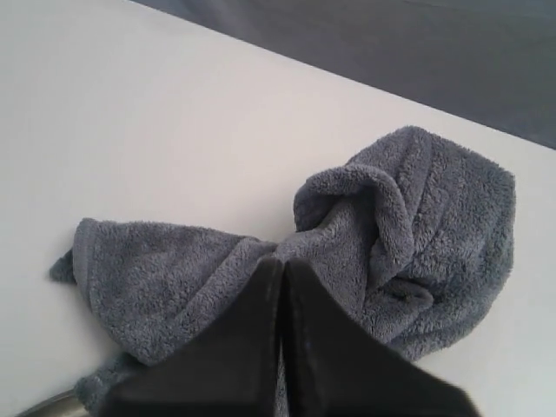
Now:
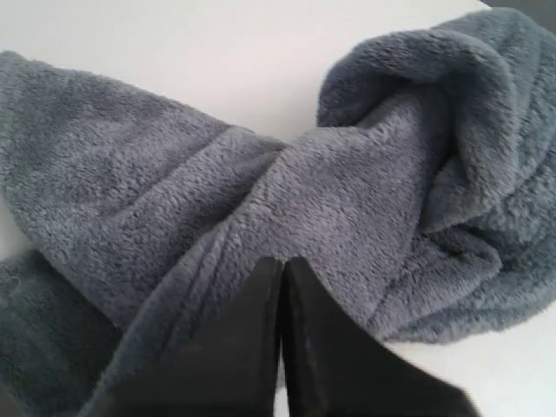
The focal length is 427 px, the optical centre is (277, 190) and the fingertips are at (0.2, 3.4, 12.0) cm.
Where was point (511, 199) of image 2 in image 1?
[421, 255]
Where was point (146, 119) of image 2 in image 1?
[183, 245]
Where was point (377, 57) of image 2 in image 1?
[319, 186]
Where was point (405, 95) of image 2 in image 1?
[343, 202]
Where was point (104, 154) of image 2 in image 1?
[160, 277]
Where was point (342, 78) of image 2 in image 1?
[303, 199]
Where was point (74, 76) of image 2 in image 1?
[132, 226]
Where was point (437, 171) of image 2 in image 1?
[370, 247]
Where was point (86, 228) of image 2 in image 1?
[157, 329]
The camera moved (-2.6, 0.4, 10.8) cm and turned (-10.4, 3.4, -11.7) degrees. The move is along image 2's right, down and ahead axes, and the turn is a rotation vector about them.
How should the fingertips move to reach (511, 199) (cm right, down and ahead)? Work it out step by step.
In image 1: (421, 255)
Lens distortion: small
Corrected for the turn = (421, 255) rotated by (10.4, -3.4, 11.7) degrees = (384, 201)
Shift in x = 384 - 511 = -127 px
Pixels from centre = 384 - 277 = 107 px
Depth = (focal length * move right - pixels from centre * move ahead) / shift = (427 * (-2.6) - 107 * 10.8) / (-127) = (-1110.2 - 1155.6) / (-127) = -2265.8 / (-127) = 17.8 cm
Right of the camera = (x - centre x) * depth / focal length = (511 - 277) * 17.8 / 427 = 9.8 cm
Down from the camera = (y - centre y) * depth / focal length = (199 - 190) * 17.8 / 427 = 0.4 cm
From the fingertips = (right, down, depth) - fingertips = (9.8, 0.4, 17.8) - (0.2, 3.4, 12.0) = (9.6, -3.0, 5.8) cm
Between the fingers? no
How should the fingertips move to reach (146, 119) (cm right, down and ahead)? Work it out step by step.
In image 1: (183, 245)
Lens distortion: small
Corrected for the turn = (183, 245) rotated by (10.4, -3.4, 11.7) degrees = (155, 145)
Shift in y = 145 - 119 = 26 px
Pixels from centre = 145 - 190 = -45 px
Depth = (focal length * move down - pixels from centre * move ahead) / shift = (427 * 0.4 - (-45) * 10.8) / 26 = (170.8 - (-486)) / 26 = 656.8 / 26 = 25.3 cm
Right of the camera = (x - centre x) * depth / focal length = (146 - 277) * 25.3 / 427 = -7.8 cm
Down from the camera = (y - centre y) * depth / focal length = (119 - 190) * 25.3 / 427 = -4.2 cm
From the fingertips = (right, down, depth) - fingertips = (-7.8, -4.2, 25.3) - (0.2, 3.4, 12.0) = (-8.0, -7.6, 13.3) cm
Between the fingers? no
